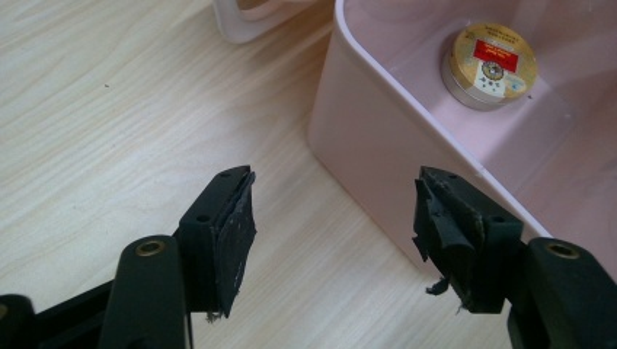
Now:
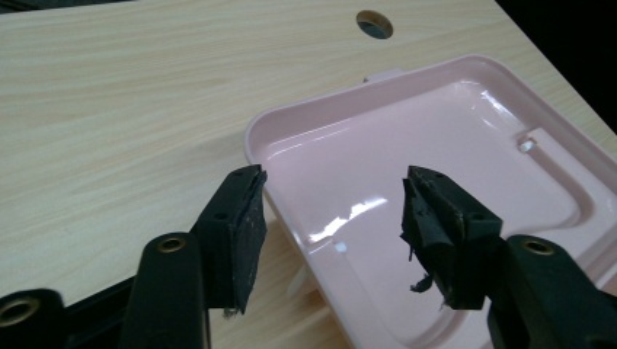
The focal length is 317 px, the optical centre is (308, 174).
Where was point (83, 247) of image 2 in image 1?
[44, 59]
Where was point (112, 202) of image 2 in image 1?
[56, 21]
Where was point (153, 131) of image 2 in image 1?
out of view
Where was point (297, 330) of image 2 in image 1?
[256, 87]
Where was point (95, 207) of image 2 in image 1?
[41, 27]
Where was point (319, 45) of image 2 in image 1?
out of view
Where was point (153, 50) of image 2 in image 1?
out of view
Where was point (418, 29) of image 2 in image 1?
out of view
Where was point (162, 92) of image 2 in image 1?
out of view
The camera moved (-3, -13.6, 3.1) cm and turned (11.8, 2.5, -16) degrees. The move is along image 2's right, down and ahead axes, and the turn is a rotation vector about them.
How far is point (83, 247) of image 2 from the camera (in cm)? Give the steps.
Same point in image 1: (44, 59)
Lens distortion: small
With the camera's turn undone = (44, 59) rotated by (-11.8, -2.5, 16) degrees = (73, 59)
Parallax in y = 59 - 247 = -188 px
Pixels from centre = 59 - 174 = -115 px
Depth = (focal length * move down - pixels from centre * move ahead) / parallax = (317 * (-13.6) - (-115) * 3.1) / (-188) = (-4311.2 - (-356.5)) / (-188) = -3954.7 / (-188) = 21.0 cm
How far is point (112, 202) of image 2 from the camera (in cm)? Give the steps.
Same point in image 1: (56, 21)
Lens distortion: small
With the camera's turn undone = (56, 21) rotated by (-11.8, -2.5, 16) degrees = (99, 32)
Parallax in y = 32 - 202 = -170 px
Pixels from centre = 32 - 174 = -142 px
Depth = (focal length * move down - pixels from centre * move ahead) / parallax = (317 * (-13.6) - (-142) * 3.1) / (-170) = (-4311.2 - (-440.2)) / (-170) = -3871 / (-170) = 22.8 cm
